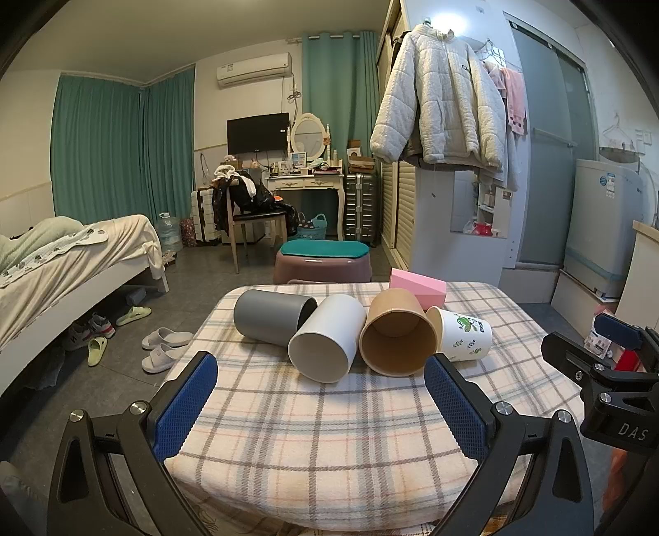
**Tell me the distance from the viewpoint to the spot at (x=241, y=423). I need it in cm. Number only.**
22

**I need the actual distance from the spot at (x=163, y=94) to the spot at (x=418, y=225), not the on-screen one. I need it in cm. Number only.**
367

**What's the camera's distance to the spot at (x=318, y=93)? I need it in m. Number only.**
2.20

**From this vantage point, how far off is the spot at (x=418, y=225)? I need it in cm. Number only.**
120

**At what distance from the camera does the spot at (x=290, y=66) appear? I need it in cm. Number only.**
206

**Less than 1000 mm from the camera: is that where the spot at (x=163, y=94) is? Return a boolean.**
False

